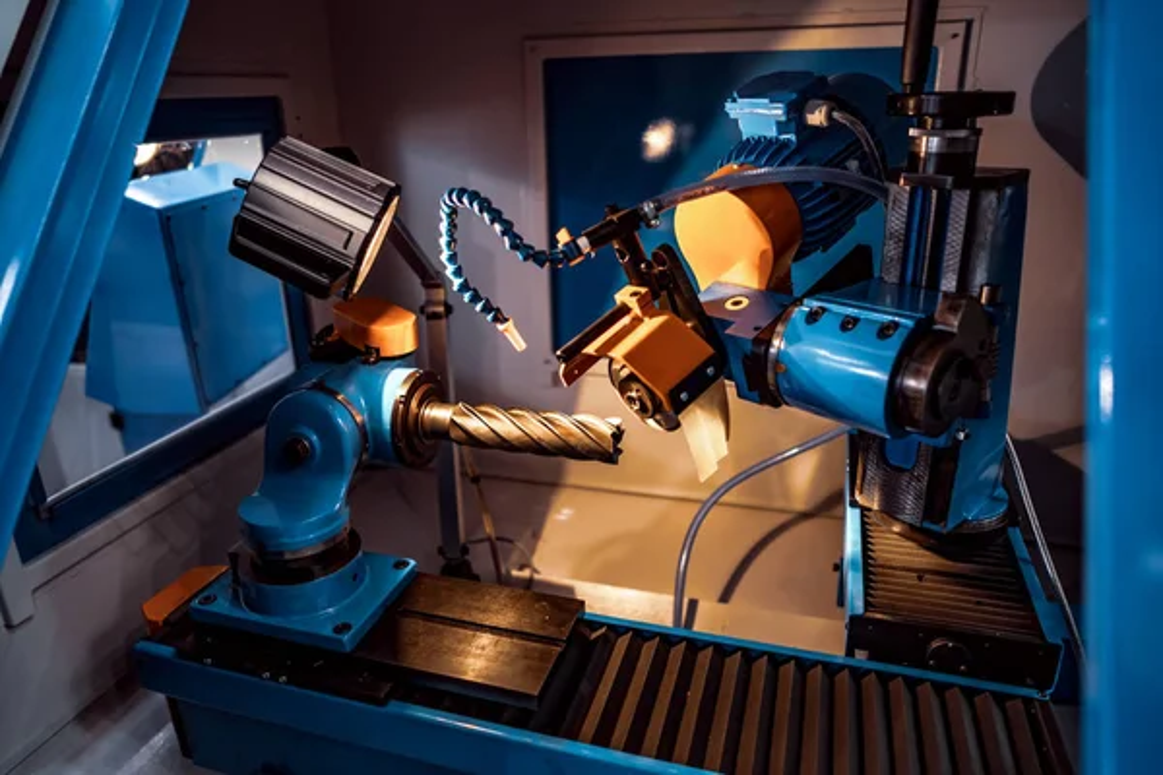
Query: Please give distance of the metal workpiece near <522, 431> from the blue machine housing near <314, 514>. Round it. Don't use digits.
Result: Twenty-three centimetres.
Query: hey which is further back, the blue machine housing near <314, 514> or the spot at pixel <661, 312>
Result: The blue machine housing near <314, 514>.
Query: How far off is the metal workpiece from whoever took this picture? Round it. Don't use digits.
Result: Ninety-six centimetres.
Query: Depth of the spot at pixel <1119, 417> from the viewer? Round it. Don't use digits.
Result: Fifty-four centimetres.
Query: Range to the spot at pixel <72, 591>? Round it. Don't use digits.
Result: One hundred twenty-two centimetres.
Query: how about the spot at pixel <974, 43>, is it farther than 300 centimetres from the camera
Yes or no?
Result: No.
